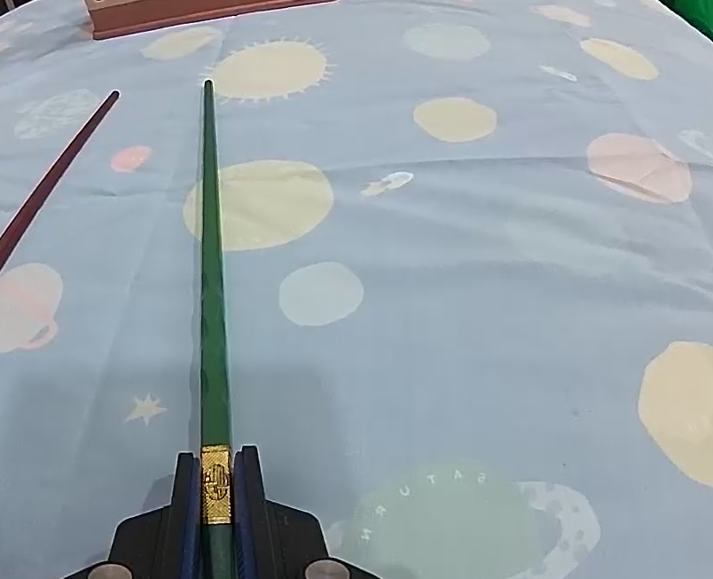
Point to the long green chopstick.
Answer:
(212, 271)

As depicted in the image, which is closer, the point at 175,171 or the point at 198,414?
the point at 198,414

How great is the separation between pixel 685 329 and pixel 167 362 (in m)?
0.157

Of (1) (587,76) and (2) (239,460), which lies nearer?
(2) (239,460)

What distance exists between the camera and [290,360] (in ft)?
0.480

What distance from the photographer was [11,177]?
22.2cm

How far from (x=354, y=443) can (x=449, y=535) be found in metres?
0.032

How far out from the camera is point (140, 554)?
3.06 inches

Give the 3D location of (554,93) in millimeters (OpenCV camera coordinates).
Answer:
(98, -92, 239)

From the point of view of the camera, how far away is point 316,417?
13.4cm

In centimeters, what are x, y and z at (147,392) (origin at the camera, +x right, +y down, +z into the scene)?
(-5.6, 2.8, 14.0)

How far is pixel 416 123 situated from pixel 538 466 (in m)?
0.149

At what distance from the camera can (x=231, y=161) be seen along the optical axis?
21.2cm

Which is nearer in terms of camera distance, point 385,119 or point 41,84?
point 385,119

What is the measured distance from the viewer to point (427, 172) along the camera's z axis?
0.200 meters

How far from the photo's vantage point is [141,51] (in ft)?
1.012

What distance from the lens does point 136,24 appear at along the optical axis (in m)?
0.342

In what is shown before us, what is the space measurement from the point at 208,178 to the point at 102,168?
58 millimetres
